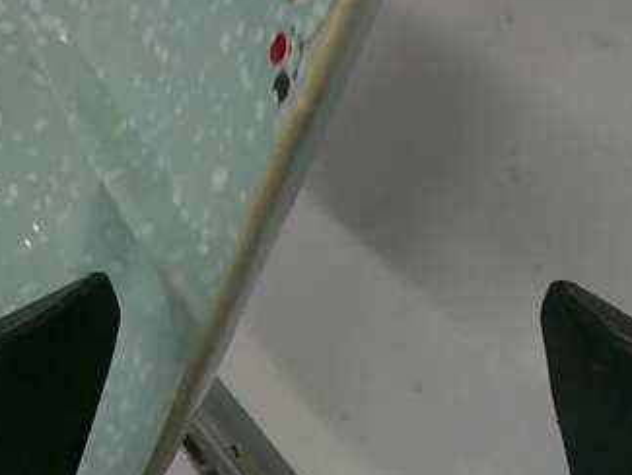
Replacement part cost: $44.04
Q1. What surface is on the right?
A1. A plain whitish surface

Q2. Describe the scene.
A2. A pale green, white-speckled object with a tan rim fills the upper left, with a small red spot and a small black spot near its edge. Beside it is a plain whitish surface with shadows on it. Two dark gripper fingers reach in from the left and right.

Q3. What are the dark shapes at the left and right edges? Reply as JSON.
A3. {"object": "gripper fingers"}

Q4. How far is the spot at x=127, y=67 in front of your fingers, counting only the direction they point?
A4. approximately 0.035 metres

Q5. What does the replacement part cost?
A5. $44.04

